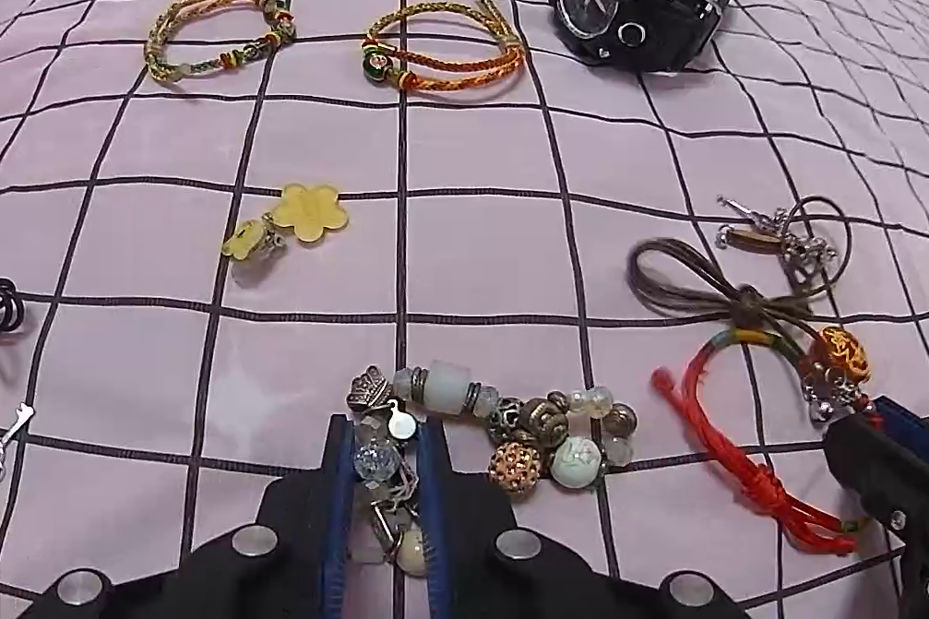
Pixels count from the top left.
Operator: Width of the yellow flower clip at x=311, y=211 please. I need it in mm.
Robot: about 19 millimetres
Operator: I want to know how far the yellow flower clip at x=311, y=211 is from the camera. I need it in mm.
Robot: about 154 millimetres
